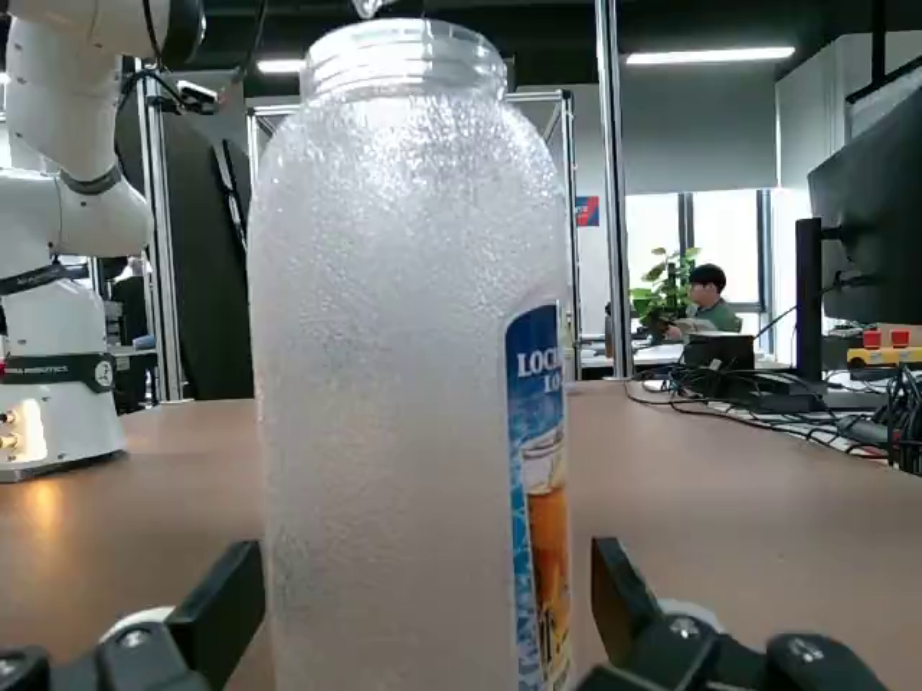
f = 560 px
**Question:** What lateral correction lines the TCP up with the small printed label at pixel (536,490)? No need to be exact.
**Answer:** right by 3 cm

